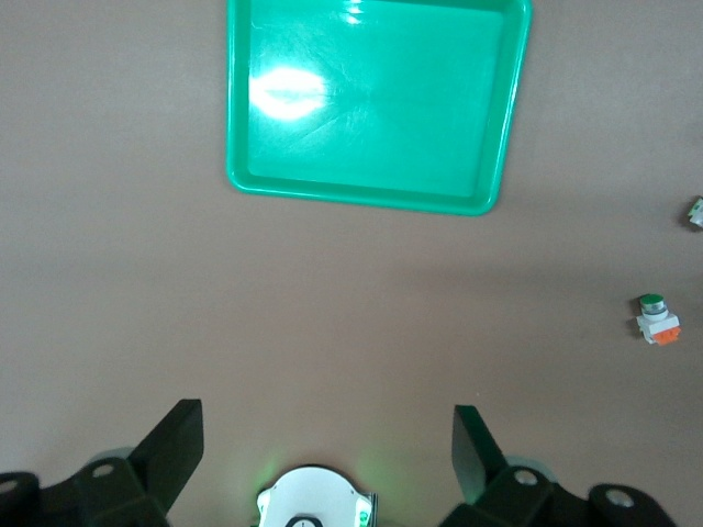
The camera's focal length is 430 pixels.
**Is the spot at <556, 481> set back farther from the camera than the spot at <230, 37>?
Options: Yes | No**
Yes

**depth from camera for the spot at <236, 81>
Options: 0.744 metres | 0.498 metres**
0.498 metres

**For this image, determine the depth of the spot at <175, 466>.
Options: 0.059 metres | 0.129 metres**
0.129 metres

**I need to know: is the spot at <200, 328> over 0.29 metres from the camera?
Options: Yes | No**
Yes

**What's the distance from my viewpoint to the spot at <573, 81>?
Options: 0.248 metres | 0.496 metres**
0.496 metres

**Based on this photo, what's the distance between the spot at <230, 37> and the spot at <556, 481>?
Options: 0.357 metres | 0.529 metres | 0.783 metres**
0.783 metres

